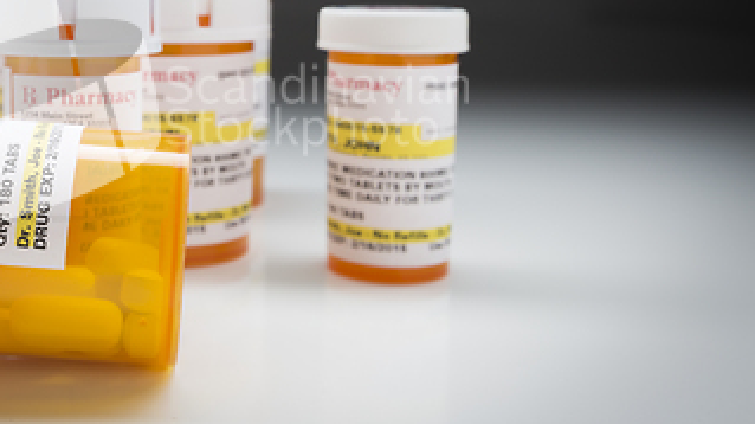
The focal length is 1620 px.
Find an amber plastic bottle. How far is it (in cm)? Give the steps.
Pixel: (391, 138)
Edges: (389, 283), (394, 8)
Apparent size = √((394 - 389)² + (283 - 8)²) = 275 px
Real size ≈ 6.0 cm
Depth = focal length × real size / apparent size = 1620 × 6.0 / 275 = 35.3 cm
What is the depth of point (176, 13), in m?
0.365
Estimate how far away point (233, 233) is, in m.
0.382
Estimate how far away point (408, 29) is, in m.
0.345
